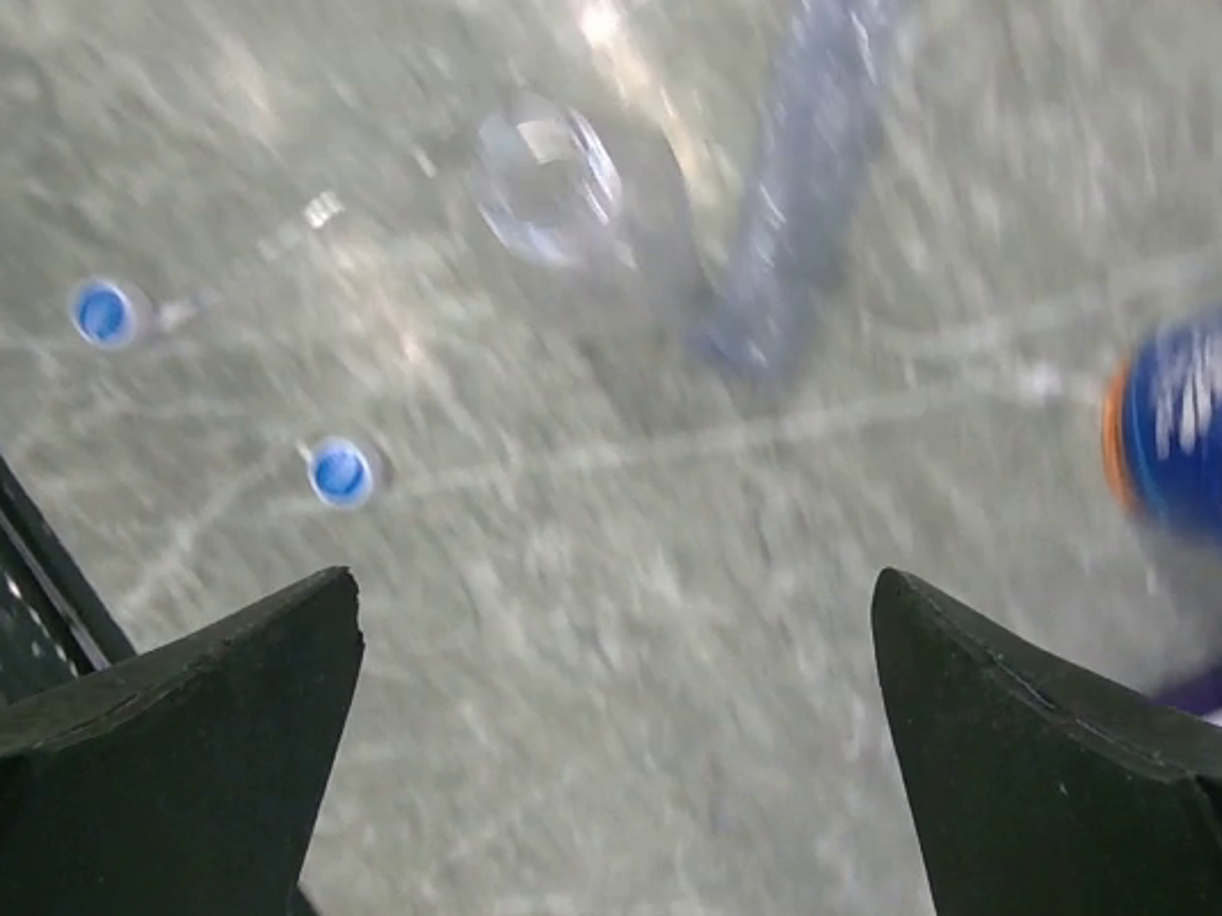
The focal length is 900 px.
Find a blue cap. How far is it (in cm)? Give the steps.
Position in the image: (341, 473)
Edges: (341, 439), (341, 505)
Span in the image = 505 − 439 = 66 px
Real span ≈ 3.1 cm
Depth = focal length × real span ÷ span in the image = 900 × 3.1 ÷ 66 = 42.3 cm
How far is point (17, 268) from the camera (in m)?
0.418
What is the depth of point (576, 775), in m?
0.434
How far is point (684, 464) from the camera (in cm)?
40.5
